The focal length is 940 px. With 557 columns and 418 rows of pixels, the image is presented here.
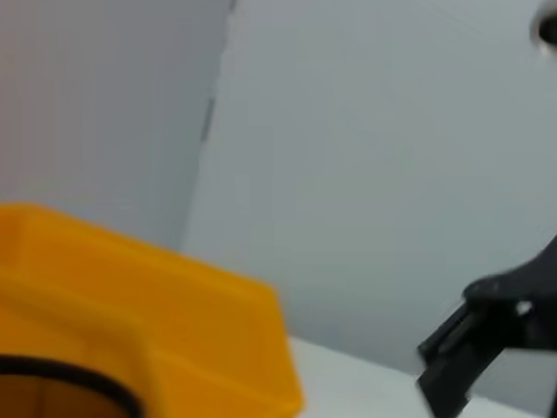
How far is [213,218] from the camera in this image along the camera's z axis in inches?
35.62

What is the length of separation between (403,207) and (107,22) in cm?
32.2

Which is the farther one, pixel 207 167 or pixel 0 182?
pixel 207 167

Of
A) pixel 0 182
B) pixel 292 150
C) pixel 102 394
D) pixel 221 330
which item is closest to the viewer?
pixel 102 394

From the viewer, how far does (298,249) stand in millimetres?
898

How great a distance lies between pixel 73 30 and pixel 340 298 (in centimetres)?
36.4

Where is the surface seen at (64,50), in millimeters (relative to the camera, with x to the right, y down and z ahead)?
(-156, -115, 692)

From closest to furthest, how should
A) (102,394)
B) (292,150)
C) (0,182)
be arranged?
1. (102,394)
2. (0,182)
3. (292,150)

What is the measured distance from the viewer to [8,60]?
63.0cm

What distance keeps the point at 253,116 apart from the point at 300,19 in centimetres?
9.8

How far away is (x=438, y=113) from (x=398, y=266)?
0.148m

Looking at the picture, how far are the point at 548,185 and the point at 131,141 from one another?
38.3cm

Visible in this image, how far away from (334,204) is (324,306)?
100 millimetres

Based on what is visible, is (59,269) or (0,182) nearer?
(59,269)

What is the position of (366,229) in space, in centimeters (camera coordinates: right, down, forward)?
(8.3, 1.9, 88.9)

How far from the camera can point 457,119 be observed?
869 mm

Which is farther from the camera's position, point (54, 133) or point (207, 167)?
point (207, 167)

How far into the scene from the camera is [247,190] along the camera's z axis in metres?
0.897

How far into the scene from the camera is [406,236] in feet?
2.907

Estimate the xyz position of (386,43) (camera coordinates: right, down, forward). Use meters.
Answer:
(0.099, -0.151, 0.868)

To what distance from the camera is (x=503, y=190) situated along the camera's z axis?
87.5cm

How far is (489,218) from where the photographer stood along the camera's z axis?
0.879 meters

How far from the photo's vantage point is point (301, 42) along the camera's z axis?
87.5 centimetres
